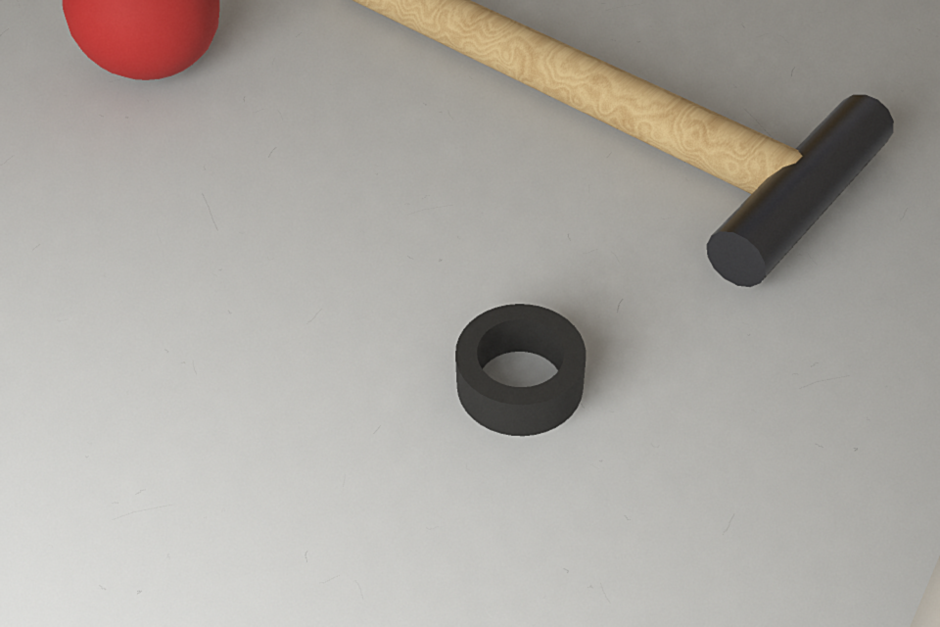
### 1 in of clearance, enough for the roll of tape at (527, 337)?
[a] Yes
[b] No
[b]

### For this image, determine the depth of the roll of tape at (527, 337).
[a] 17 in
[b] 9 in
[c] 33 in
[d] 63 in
[a]

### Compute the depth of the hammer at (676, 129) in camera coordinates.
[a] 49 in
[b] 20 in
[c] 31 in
[b]

